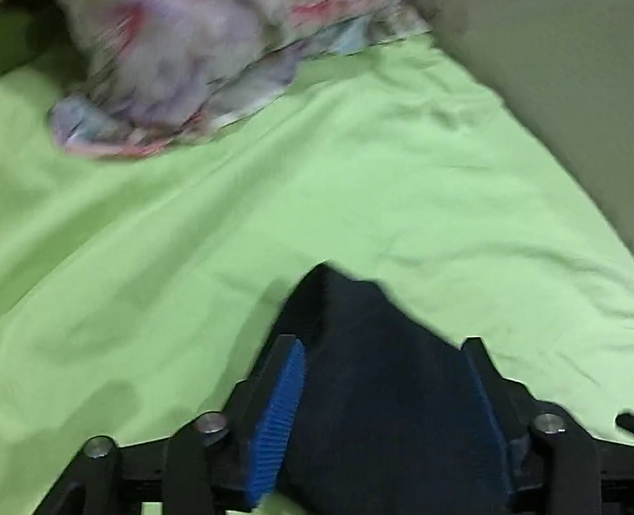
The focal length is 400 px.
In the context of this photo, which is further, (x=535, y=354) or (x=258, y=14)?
(x=535, y=354)

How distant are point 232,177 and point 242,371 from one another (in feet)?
0.415

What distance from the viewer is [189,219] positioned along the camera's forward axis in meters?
0.242

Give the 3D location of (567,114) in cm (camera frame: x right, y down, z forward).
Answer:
(35.1, -20.5, 47.0)

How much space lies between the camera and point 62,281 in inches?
7.44

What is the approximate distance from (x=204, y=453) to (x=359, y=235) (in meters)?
0.245

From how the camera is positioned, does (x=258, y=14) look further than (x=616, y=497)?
Yes

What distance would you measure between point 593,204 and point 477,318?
37.7 cm

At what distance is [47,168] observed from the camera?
7.59 inches

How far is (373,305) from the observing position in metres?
0.267

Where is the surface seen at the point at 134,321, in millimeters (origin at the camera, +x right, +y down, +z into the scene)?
(-104, 36, 210)

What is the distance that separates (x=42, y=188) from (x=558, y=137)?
61.2 cm

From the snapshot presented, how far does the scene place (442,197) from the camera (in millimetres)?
372

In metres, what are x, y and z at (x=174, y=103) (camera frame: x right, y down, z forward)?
(-0.098, -0.100, 0.246)

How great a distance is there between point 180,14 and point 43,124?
0.105 meters

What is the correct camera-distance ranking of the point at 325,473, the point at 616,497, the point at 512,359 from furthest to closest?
the point at 512,359
the point at 325,473
the point at 616,497

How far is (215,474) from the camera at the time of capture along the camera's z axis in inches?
2.61

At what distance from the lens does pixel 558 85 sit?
1.473ft

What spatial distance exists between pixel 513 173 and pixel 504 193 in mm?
44

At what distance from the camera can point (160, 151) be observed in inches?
9.95

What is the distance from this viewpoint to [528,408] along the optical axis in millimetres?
74

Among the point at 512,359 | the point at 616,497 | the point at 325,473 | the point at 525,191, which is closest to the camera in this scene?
the point at 616,497

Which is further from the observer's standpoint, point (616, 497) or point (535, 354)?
point (535, 354)
